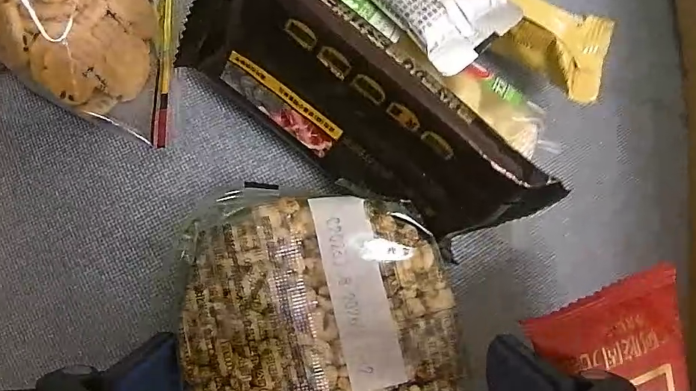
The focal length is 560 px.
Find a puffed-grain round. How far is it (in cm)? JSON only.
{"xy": [321, 335], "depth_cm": 13.0}
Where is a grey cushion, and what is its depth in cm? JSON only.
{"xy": [3, 234], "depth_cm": 15.4}
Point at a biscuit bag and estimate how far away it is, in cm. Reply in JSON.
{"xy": [55, 10], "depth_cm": 14.4}
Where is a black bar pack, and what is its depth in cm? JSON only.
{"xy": [369, 84], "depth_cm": 14.8}
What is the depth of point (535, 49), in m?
0.192
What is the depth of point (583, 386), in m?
0.094
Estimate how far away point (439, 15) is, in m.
0.170
